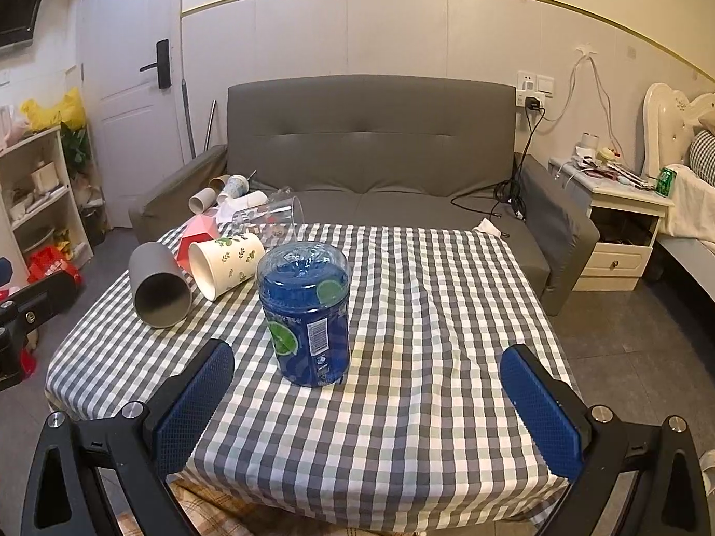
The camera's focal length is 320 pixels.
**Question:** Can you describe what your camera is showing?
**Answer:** Between your gripper's blue-padded fingers is a table with a checked cloth, holding a blue plastic container and several cups lying on their sides, with a grey sofa behind and a bedside cabinet and bed to the right.

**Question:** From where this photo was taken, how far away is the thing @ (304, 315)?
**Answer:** Roughly 21.3 centimetres.

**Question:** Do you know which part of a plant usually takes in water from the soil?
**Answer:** The roots

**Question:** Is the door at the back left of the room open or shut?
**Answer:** Shut

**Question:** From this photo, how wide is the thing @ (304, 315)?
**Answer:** Roughly 6.3 centimetres.

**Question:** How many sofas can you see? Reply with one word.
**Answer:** One

